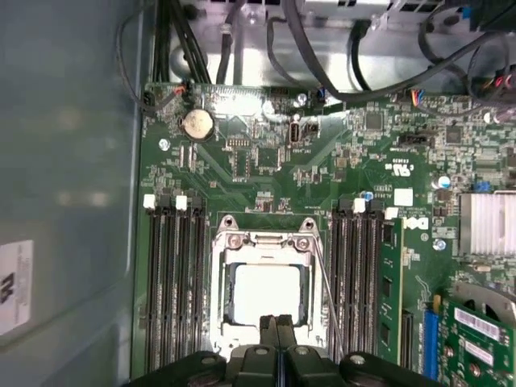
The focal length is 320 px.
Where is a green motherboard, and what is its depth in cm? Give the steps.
Pixel: (364, 181)
Endpoints: (137, 230), (459, 240)
Span in pixels = √((459 − 137)² + (240 − 230)²) = 322 px
Real span ≈ 22.6 cm
Depth = focal length × real span / span in pixels = 320 × 22.6 / 322 = 22.5 cm
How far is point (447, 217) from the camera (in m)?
0.23
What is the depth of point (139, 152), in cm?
22.1
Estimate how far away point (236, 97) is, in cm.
22.5
